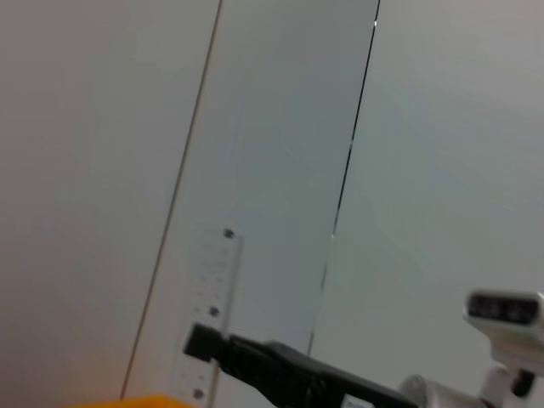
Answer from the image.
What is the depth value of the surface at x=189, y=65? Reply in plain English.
Close to 548 millimeters.

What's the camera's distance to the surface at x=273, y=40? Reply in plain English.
The camera is 669 millimeters from the surface at x=273, y=40.

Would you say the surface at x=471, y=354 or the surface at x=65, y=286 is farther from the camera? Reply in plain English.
The surface at x=471, y=354 lies farther out.

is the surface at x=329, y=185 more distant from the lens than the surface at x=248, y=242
Yes

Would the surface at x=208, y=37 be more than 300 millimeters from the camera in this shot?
Yes

